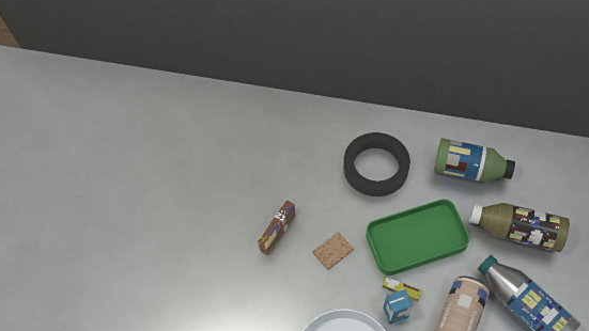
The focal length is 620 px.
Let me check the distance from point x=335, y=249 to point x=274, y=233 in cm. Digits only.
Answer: 10
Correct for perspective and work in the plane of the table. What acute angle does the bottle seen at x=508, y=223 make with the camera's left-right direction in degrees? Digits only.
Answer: 17
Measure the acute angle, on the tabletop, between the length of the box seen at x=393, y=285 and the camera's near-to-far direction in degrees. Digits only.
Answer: 61
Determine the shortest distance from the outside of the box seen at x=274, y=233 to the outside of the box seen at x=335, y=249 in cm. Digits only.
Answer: 6
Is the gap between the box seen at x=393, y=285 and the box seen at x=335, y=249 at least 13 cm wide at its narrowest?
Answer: no
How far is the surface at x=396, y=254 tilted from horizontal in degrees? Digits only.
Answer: 0
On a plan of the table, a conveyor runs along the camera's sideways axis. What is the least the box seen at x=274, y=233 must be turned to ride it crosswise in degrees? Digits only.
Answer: 37
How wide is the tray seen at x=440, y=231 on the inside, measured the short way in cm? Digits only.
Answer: 8
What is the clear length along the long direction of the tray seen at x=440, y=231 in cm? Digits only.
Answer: 14
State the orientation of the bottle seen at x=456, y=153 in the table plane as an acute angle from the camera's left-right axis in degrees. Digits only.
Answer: 15
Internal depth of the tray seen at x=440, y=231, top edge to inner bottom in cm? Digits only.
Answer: 2
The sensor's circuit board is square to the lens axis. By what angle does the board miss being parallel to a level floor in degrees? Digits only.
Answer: 30
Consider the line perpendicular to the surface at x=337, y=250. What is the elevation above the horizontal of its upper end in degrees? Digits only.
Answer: 90
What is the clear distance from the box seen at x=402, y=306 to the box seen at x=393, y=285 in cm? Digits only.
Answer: 1
